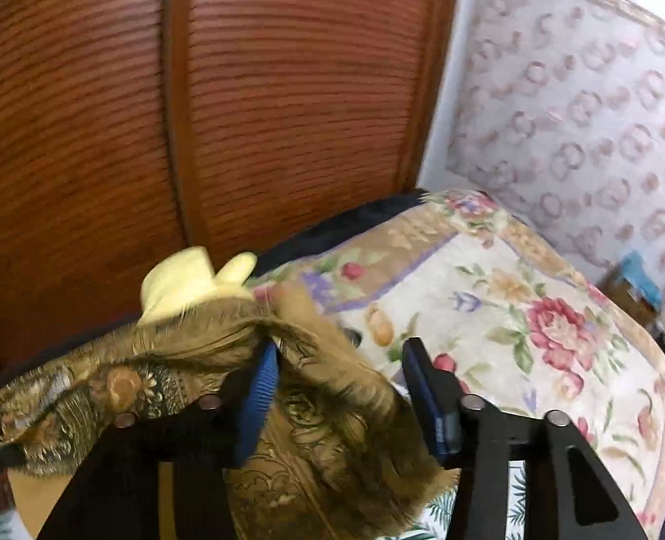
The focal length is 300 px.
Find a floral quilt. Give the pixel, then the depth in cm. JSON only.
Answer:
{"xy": [514, 307], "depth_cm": 69.4}

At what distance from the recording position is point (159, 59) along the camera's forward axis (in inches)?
15.12

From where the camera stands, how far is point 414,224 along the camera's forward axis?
82.1 centimetres

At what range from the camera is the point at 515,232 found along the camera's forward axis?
0.907 m

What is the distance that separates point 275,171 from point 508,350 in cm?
68.0

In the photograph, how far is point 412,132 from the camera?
0.900 metres

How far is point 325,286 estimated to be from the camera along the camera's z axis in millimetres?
593

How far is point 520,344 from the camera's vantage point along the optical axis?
1.989 ft

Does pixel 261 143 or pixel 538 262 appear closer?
pixel 261 143

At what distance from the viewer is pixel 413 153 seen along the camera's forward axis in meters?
0.983

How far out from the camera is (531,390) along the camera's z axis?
519mm

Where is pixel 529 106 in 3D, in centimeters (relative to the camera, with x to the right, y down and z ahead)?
(104.0, -87.1, 121.0)

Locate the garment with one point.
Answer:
(323, 429)

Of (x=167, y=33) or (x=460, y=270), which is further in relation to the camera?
(x=460, y=270)

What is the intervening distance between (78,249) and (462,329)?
2.811 feet

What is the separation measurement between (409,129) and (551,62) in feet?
3.494

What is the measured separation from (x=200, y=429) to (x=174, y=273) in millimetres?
341

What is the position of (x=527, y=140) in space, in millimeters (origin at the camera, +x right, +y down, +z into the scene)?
(1049, -705, 1305)
